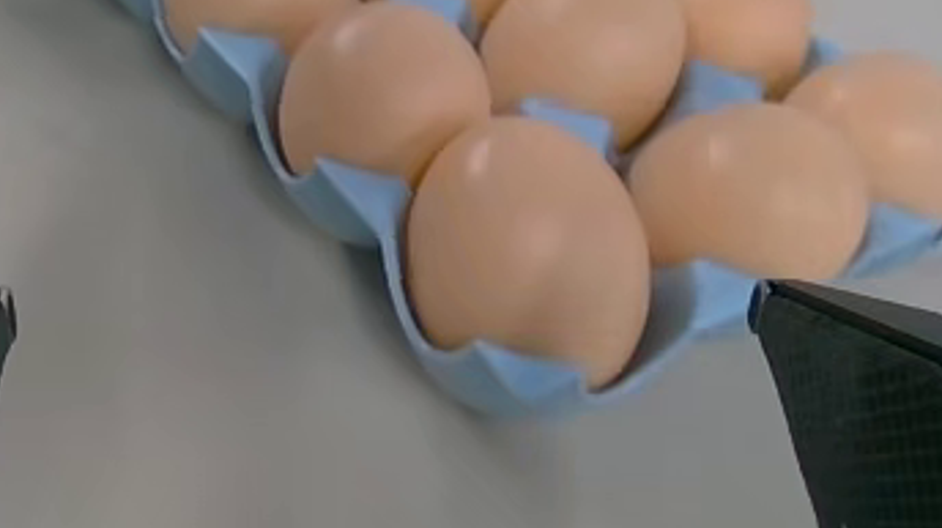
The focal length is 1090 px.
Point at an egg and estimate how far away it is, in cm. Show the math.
Position in the image: (524, 233)
Opposite edges: (408, 213), (647, 274)
Apparent span = sqrt((647 - 408)**2 + (274 - 213)**2) = 247 px
Physical span ~ 4.1 cm
Depth = focal length * physical span / apparent span = 1090 * 4.1 / 247 = 18.1 cm
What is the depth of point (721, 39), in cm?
24.8
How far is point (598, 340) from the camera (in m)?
0.176
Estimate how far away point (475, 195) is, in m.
0.180
